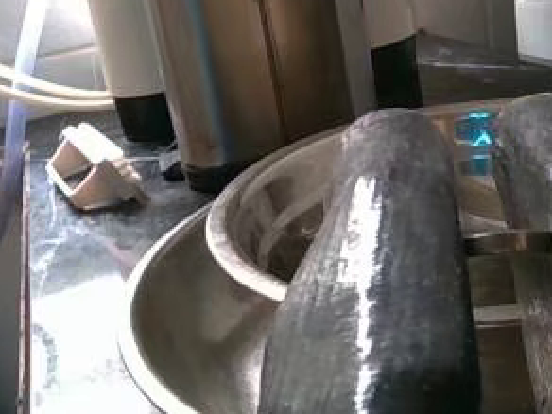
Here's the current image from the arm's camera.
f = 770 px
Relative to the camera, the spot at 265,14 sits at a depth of 34.6 cm.
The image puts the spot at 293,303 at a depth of 6.5 cm.
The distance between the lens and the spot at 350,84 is 37.1 cm.
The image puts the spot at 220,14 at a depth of 34.4 cm.
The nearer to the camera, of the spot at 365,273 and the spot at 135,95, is the spot at 365,273.
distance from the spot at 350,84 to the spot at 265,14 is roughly 5.8 cm
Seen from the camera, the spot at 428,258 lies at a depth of 6.3 cm.
